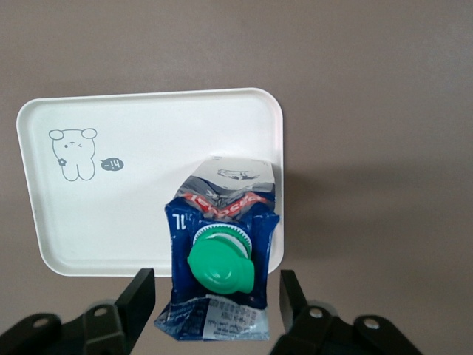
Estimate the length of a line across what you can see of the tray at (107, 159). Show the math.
Actual size ≈ 22.3 cm
Opposite edges: (148, 94), (156, 274)
Apparent size = sqrt((156 - 148)^2 + (274 - 94)^2) = 180 px
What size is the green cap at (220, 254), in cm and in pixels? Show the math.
Actual size ≈ 3.5 cm
Opposite edges: (220, 223), (220, 293)
Apparent size = 293 - 223 = 70 px
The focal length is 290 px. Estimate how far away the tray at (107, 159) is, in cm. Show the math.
Depth = focal length * actual size / apparent size = 290 * 22.3 / 180 = 35.9 cm
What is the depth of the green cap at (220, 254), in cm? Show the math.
Depth = focal length * actual size / apparent size = 290 * 3.5 / 70 = 14.5 cm
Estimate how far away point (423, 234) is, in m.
0.335
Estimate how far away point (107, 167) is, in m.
0.347
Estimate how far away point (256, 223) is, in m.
0.157
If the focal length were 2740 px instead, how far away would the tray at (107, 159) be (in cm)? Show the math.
Depth = focal length * actual size / apparent size = 2740 * 22.3 / 180 = 339.5 cm
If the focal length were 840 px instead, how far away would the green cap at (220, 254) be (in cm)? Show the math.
Depth = focal length * actual size / apparent size = 840 * 3.5 / 70 = 42.0 cm
